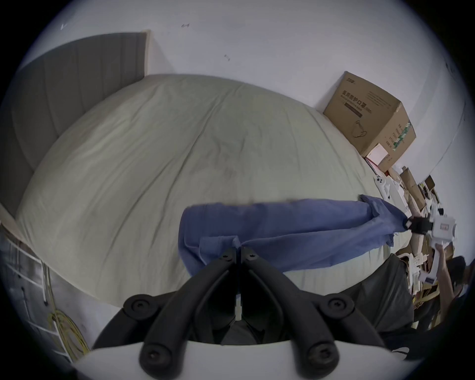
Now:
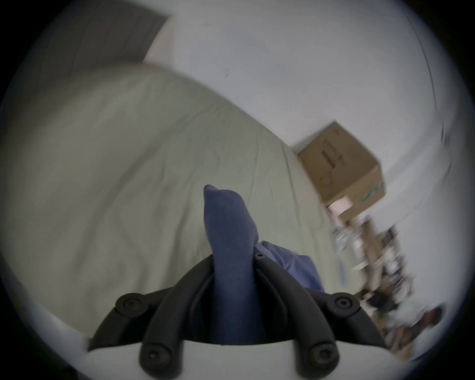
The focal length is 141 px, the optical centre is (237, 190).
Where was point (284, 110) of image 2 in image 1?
[295, 74]
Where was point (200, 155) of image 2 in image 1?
[240, 125]
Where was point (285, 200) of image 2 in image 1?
[326, 151]
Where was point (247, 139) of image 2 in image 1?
[273, 107]
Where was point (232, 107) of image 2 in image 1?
[246, 85]
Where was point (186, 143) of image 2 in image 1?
[223, 118]
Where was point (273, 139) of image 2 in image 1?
[295, 103]
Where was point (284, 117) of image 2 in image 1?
[298, 80]
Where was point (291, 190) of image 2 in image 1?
[329, 143]
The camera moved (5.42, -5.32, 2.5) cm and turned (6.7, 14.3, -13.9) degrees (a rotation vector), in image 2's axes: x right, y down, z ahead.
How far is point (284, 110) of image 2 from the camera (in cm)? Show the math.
Match in image 1: (295, 74)
Lens distortion: too large to triangulate
Depth: about 94.7 cm
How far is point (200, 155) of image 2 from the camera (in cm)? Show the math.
Match in image 1: (240, 125)
Lens distortion: too large to triangulate
Depth: about 37.8 cm
